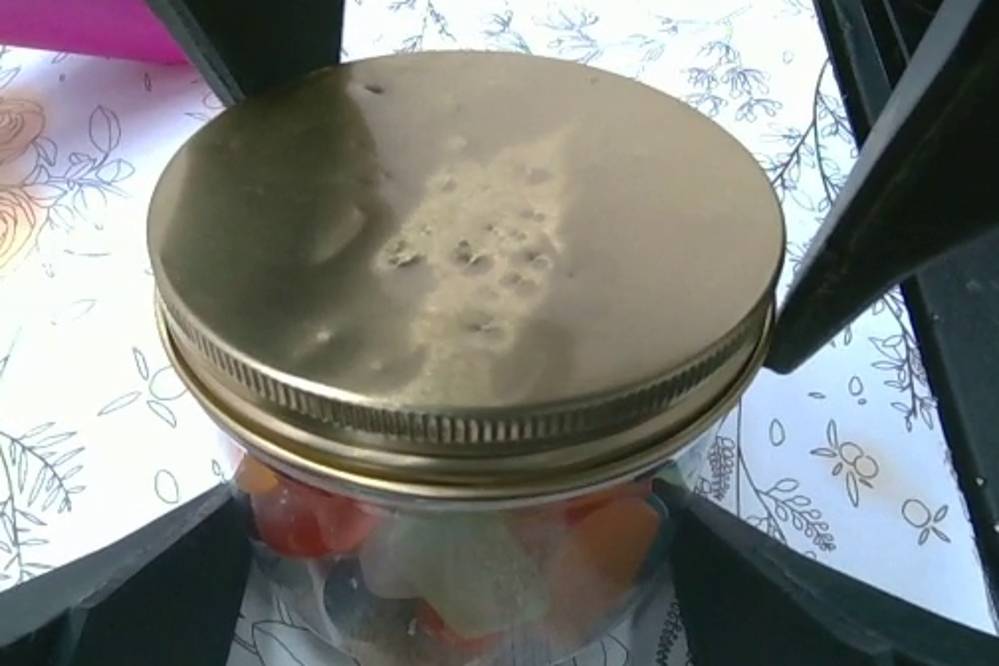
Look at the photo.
Prompt: Tell me if the gold lid would slide into a 0.1 metres opening without touching the sides. Write 1 for yes and 0 for no.
Response: 1

